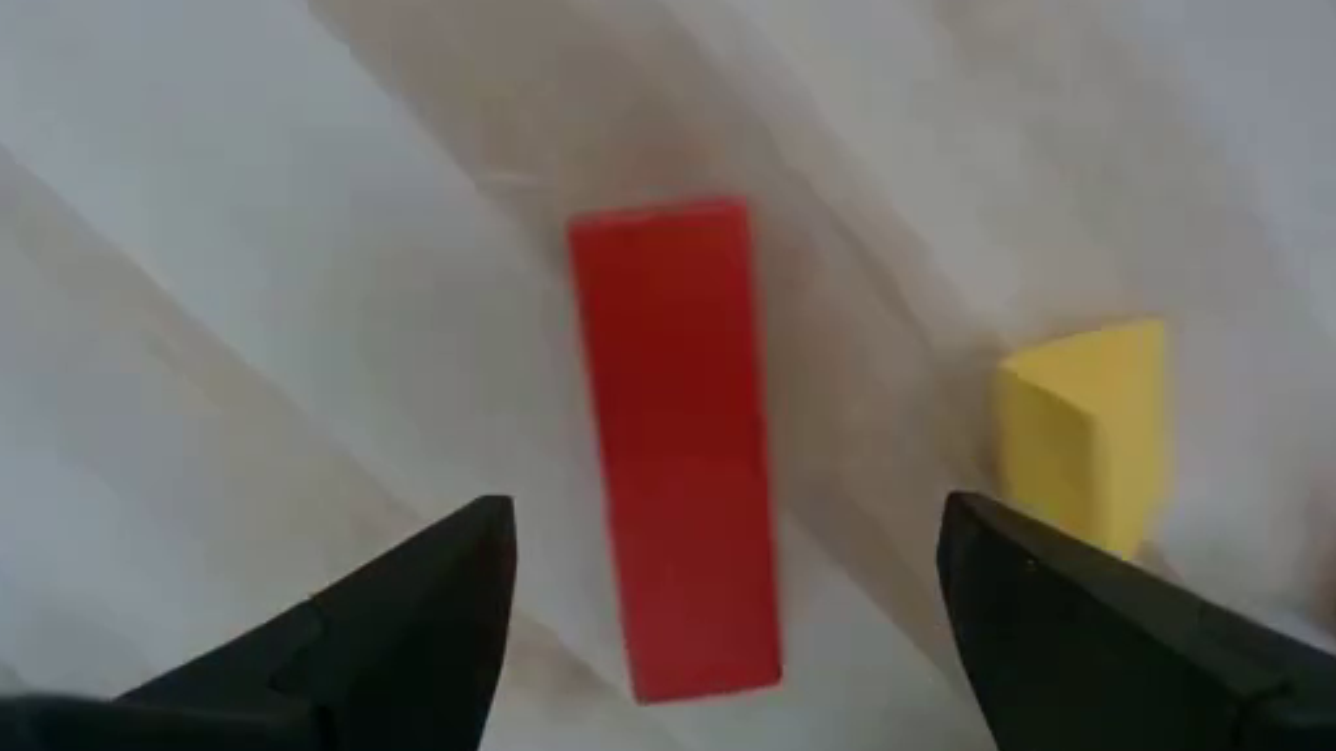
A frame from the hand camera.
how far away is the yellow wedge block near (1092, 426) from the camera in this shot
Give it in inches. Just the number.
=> 5.0
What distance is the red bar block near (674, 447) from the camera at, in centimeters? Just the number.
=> 12.5
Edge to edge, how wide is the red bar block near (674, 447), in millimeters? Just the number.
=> 25
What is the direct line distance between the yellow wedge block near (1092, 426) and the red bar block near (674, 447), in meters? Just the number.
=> 0.062
